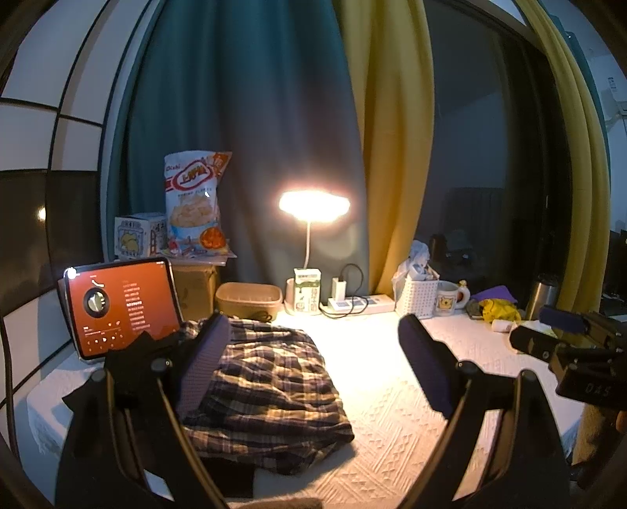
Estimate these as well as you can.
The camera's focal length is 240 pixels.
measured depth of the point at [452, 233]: 92.1 centimetres
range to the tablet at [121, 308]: 34.9 centimetres
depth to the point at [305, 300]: 61.3 centimetres
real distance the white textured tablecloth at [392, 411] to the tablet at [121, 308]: 51.9 centimetres
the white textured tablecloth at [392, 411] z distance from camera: 31.1 centimetres
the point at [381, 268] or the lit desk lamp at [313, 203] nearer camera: the lit desk lamp at [313, 203]
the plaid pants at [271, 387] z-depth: 28.4 centimetres
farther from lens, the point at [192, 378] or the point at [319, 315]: the point at [319, 315]
